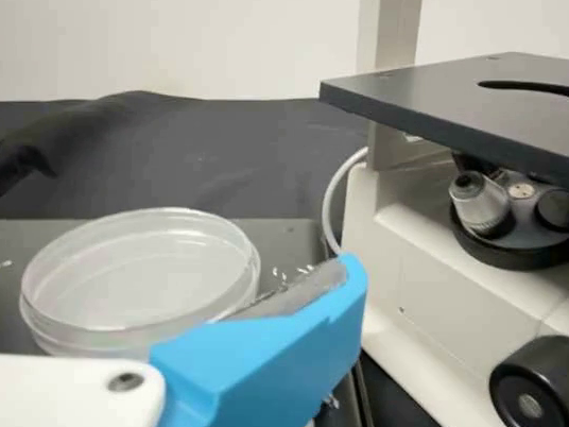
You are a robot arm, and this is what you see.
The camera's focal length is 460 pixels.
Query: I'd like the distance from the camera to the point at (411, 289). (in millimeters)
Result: 297 millimeters
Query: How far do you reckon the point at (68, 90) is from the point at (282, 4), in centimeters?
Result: 50.4 centimeters
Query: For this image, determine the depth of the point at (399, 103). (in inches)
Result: 8.9 inches
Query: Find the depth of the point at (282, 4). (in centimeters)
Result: 89.8 centimeters
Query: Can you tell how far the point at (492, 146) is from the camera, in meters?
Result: 0.183 meters
